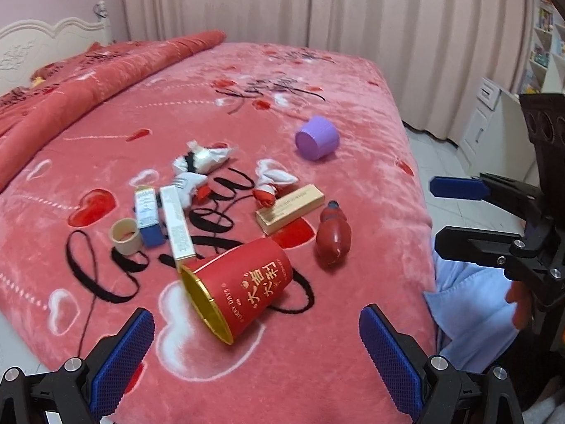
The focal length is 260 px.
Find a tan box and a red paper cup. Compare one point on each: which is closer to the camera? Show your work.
Tan box: at (304, 199), depth: about 31.3 cm
Red paper cup: at (231, 287), depth: about 18.8 cm
Depths: 18.8 < 31.3
Closer: red paper cup
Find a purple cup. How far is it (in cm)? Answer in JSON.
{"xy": [316, 139], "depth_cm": 35.7}
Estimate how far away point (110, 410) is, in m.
0.063
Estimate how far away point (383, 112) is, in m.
0.561
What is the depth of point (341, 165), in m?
0.386
